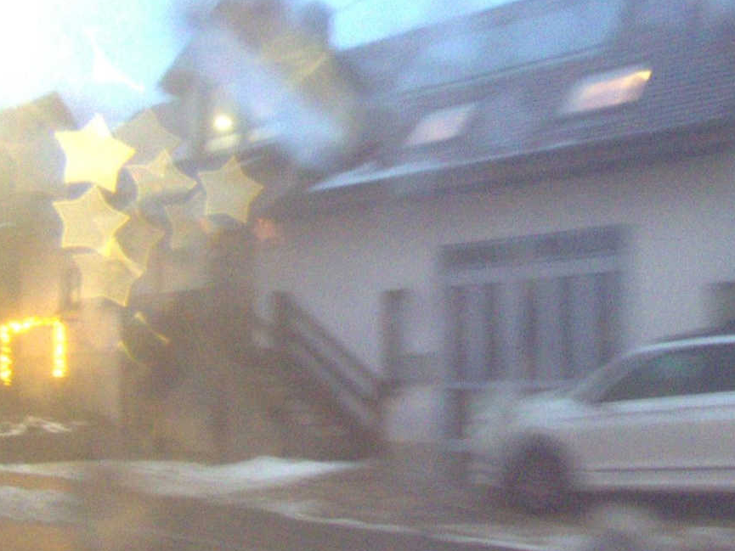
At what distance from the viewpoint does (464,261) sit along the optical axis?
12.0m

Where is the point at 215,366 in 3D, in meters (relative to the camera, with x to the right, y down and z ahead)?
(-2.19, 1.31, 12.78)

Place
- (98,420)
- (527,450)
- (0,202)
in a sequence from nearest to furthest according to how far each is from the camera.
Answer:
(527,450), (98,420), (0,202)

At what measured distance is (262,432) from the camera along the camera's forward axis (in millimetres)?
13675

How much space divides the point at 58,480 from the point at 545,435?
7686 millimetres

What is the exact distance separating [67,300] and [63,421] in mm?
2778

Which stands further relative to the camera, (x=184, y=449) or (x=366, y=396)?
(x=184, y=449)

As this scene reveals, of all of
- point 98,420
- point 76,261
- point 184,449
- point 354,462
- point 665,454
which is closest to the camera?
point 665,454

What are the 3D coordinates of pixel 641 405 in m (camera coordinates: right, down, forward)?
(2.48, 1.13, 7.39)

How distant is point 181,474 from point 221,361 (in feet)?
5.55

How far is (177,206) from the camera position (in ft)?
44.5

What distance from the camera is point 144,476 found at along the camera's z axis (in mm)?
12281

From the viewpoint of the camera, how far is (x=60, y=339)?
706 inches

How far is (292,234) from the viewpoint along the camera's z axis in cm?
1409

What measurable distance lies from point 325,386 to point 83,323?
626 cm

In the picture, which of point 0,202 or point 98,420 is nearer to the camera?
point 98,420

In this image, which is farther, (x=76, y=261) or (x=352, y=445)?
(x=76, y=261)

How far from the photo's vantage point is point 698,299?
975 cm

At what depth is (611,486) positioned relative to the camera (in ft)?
24.4

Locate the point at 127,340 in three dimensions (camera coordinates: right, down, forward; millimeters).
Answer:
(-3774, 1034, 14144)

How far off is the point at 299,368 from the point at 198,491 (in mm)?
2035

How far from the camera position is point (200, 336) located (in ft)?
42.8

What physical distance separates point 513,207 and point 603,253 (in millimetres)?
1502
